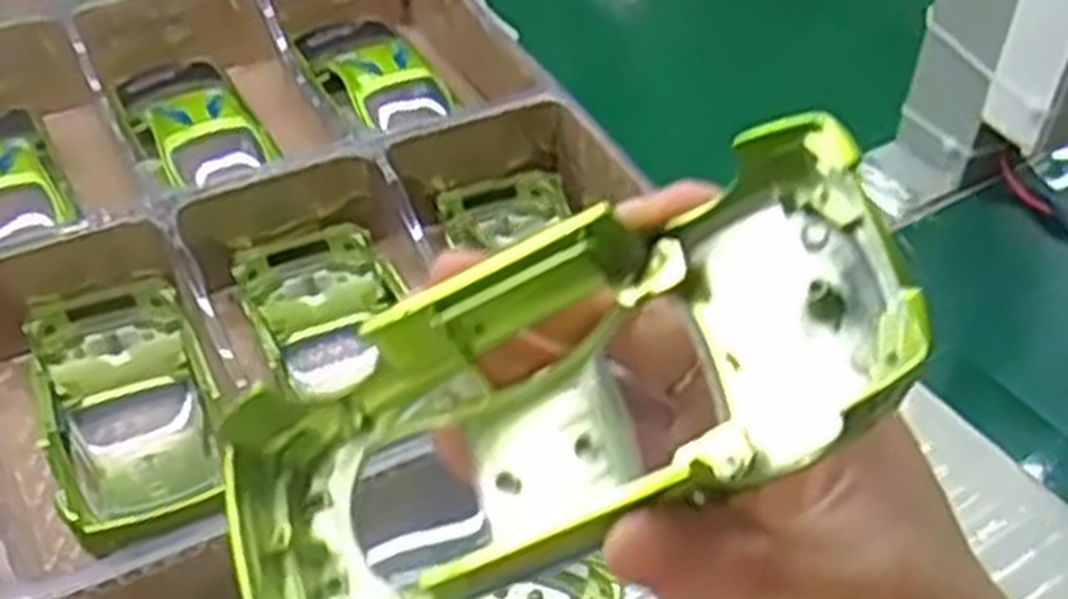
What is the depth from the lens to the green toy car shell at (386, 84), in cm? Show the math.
Opposite edges: (298, 42), (453, 110)
Real size across the view ≈ 7.3 cm
Size in the image = sqrt((453 - 298)^2 + (110 - 42)^2) = 169 px
Focal length ≈ 1160 px
Depth = focal length * real size / size in the image = 1160 * 7.3 / 169 = 50.1 cm
